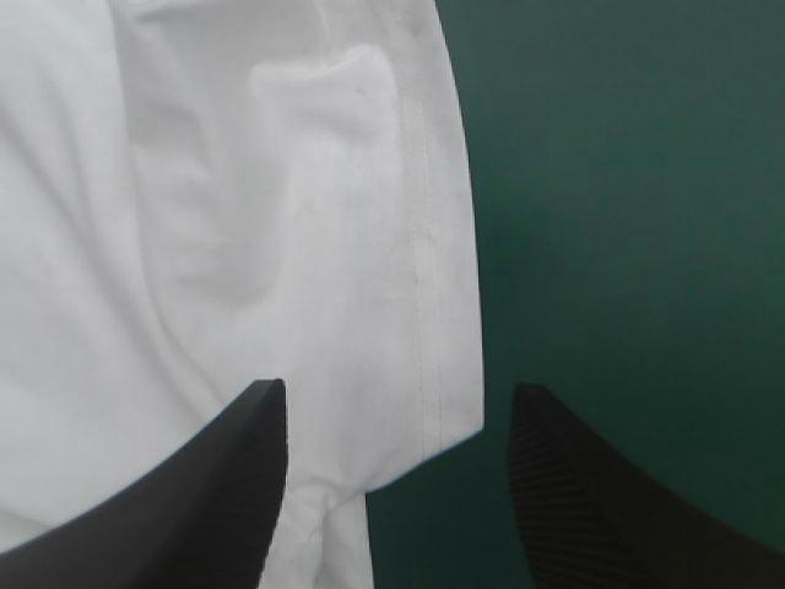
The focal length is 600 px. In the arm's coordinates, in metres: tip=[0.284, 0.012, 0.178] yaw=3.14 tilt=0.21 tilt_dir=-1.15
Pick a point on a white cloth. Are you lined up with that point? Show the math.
White cloth: pixel (236, 196)
Spot straight below the gripper: (419, 309)
Offset right in the picture ~ -0.067 m
Offset up in the picture ~ 0.039 m
Picture right, in the arm's axes = (cos(yaw), sin(yaw)) = (cos(3.14), sin(3.14)) = (-1.000, 0.002)
Picture up, in the arm's axes = (-sin(yaw), cos(yaw)) = (-0.002, -1.000)
Move = offset right * picture right + offset up * picture up = -0.067 * (-1.000, 0.002) + 0.039 * (-0.002, -1.000) = (0.067, -0.039) m
New position = tip + move = (0.284, 0.012) + (0.067, -0.039) = (0.351, -0.027) m
Length of the move = sqrt(0.067**2 + (-0.039)**2) = 0.078 m
Lined up (within 0.02 m)? 0.078 >= 0.02, so no
